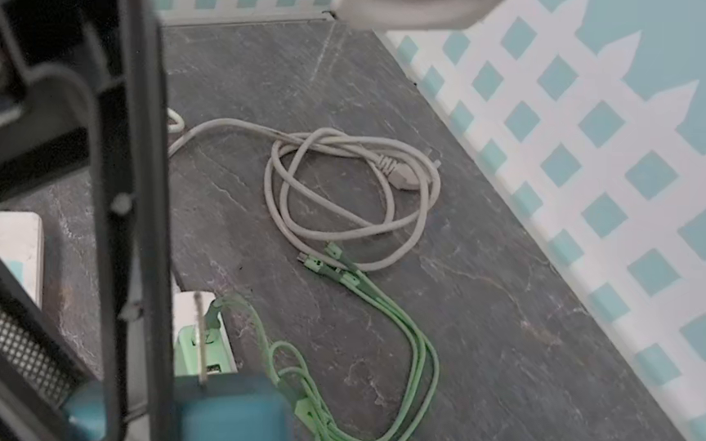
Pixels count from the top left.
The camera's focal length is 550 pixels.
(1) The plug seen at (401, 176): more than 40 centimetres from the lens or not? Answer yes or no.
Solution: yes
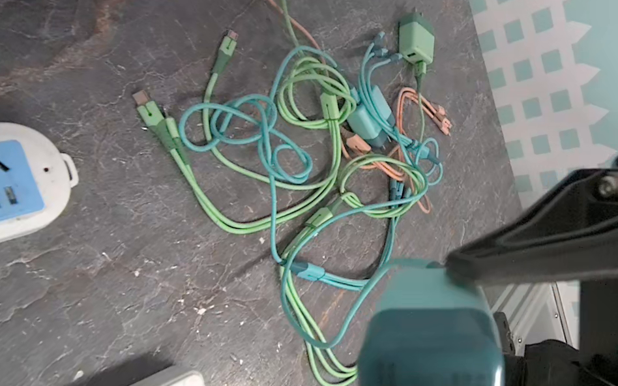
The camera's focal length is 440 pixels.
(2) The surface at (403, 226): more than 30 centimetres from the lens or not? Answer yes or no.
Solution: yes
